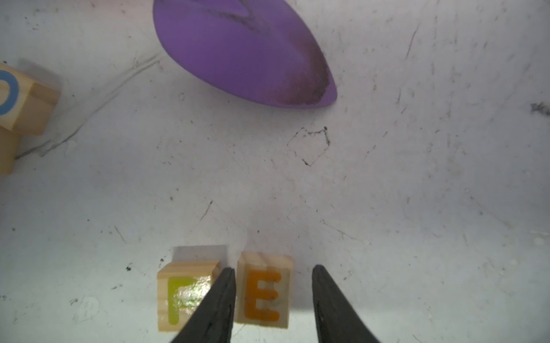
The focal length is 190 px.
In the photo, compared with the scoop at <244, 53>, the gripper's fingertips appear lower.
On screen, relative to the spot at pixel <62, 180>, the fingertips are lower.
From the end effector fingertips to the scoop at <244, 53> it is 106 mm.
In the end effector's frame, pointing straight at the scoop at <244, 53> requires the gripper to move up.
